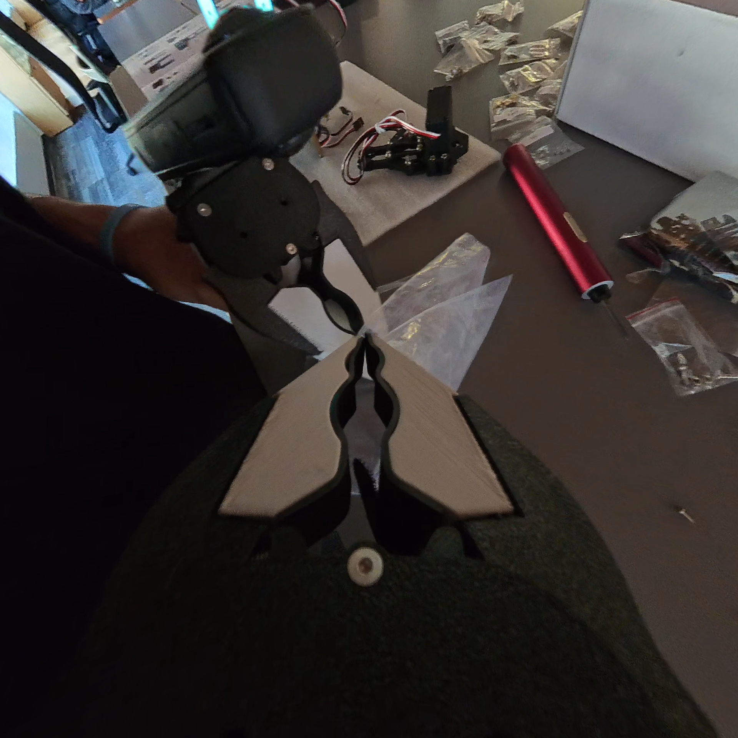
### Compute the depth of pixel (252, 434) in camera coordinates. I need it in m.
0.082

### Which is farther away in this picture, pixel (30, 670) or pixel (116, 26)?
pixel (116, 26)

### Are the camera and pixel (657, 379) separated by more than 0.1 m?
Yes.

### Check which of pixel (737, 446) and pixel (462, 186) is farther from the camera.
pixel (462, 186)

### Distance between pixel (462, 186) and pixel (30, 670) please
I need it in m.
0.403

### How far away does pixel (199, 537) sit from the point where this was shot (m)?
0.060

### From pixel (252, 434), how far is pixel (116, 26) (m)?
3.908

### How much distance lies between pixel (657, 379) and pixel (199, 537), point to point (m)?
0.247

